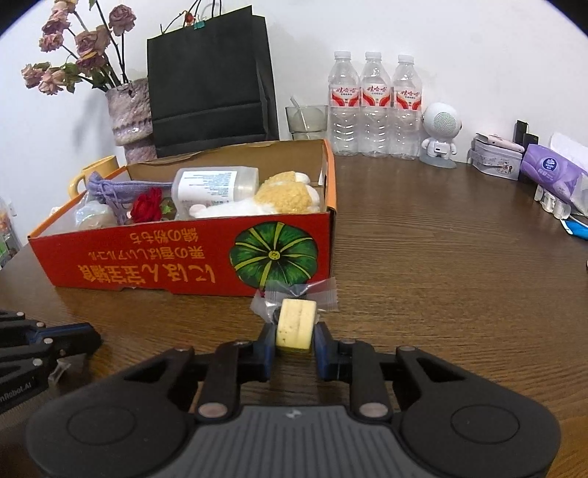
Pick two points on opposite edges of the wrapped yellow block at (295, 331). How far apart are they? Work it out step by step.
True size ≈ 2.8 cm
Edges: (293, 349), (300, 299)
Size in pixels = √((300 - 293)² + (349 - 299)²) = 50 px
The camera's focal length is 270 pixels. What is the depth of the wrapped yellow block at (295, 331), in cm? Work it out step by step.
Distance from the camera = focal length × true size / size in pixels = 270 × 2.8 / 50 = 15.1 cm
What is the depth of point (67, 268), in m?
0.212
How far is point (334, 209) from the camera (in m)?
0.161
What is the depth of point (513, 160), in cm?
41.3
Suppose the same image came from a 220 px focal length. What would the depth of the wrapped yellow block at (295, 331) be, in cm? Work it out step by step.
Distance from the camera = focal length × true size / size in pixels = 220 × 2.8 / 50 = 12.3 cm
